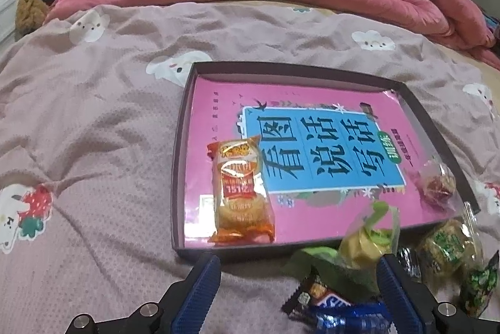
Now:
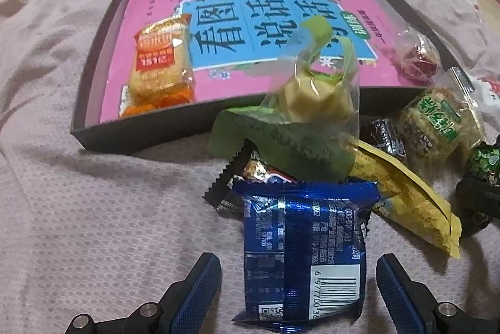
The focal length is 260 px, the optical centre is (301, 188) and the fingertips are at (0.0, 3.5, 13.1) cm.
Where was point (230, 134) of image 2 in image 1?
[302, 263]
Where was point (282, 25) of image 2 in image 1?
[332, 151]
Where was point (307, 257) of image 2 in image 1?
out of view
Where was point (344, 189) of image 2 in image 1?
[379, 308]
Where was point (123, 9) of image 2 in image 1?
[189, 104]
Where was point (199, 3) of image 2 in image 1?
[259, 113]
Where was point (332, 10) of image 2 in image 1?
[371, 131]
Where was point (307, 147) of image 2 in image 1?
[356, 277]
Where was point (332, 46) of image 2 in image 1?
[371, 175]
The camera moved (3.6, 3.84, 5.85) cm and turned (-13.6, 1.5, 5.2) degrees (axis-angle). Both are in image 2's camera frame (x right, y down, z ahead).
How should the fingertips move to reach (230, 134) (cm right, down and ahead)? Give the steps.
In image 1: (302, 263)
Lens distortion: small
With the camera's turn undone = (302, 263) rotated by (13.6, -1.5, -5.2) degrees = (299, 199)
Shift in x = 299 - 230 = 69 px
Pixels from centre = 299 - 301 = -2 px
Depth = (focal length * move right - pixels from centre * move ahead) / shift = (260 * 3.6 - (-2) * 5.85) / 69 = (936 - (-11.7)) / 69 = 947.7 / 69 = 13.7 cm
Right of the camera: about -3.9 cm
Down from the camera: about -3.0 cm
Offset = (right, down, depth) - fingertips = (-3.9, -3.0, 13.7) - (0.0, 3.5, 13.1) = (-3.9, -6.5, 0.6) cm
Between the fingers? no
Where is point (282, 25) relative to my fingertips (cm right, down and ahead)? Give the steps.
In image 1: (332, 151)
Lens distortion: too large to triangulate
Depth: about 19.4 cm
Right of the camera: about -1.6 cm
Down from the camera: about -14.2 cm
Offset = (right, down, depth) - fingertips = (-1.6, -14.2, 19.4) - (0.0, 3.5, 13.1) = (-1.6, -17.7, 6.3) cm
Between the fingers? no
